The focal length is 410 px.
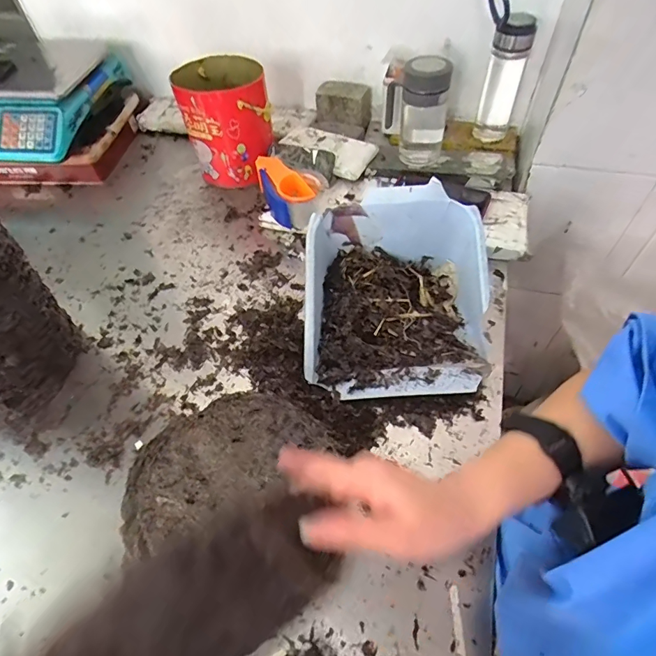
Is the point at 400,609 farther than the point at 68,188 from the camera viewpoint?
No

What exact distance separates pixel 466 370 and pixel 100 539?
1.589 feet

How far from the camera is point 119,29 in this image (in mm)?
1041

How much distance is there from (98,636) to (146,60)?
1274mm

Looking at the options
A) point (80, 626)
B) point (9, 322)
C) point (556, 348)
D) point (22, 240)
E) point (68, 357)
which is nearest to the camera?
point (80, 626)

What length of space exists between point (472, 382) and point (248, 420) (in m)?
0.287

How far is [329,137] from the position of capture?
86.0 cm

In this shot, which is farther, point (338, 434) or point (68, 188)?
point (68, 188)

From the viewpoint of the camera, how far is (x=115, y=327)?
0.662m

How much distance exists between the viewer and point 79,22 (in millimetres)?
1036

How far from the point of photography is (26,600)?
438 millimetres

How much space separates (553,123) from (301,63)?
586mm

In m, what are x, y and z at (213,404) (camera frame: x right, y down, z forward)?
(-0.131, 0.087, 0.473)

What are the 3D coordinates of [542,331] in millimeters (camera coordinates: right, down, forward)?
(575, 8, 1110)

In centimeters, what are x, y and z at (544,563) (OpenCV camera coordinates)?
(17.5, 19.0, 33.4)

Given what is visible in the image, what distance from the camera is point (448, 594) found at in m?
0.416

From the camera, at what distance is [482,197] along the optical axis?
0.806 metres

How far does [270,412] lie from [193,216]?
1.705 ft

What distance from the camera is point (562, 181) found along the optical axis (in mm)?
809

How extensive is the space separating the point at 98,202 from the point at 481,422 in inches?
34.36

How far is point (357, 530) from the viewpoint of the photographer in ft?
0.886

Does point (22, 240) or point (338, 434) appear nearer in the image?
point (338, 434)

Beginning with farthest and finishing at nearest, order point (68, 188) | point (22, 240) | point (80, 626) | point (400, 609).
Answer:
point (68, 188) > point (22, 240) > point (400, 609) > point (80, 626)
